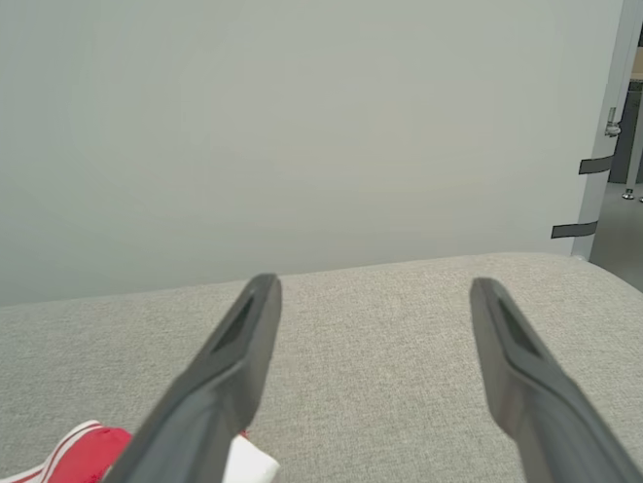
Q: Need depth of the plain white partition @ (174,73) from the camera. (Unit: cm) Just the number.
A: 52.6
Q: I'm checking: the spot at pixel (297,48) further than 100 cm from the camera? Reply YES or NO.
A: NO.
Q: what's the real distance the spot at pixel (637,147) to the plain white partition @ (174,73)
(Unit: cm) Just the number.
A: 155.3
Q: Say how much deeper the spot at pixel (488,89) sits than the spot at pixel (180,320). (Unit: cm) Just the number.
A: 16.8
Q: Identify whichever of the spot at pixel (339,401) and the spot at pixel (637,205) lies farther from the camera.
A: spot at pixel (637,205)
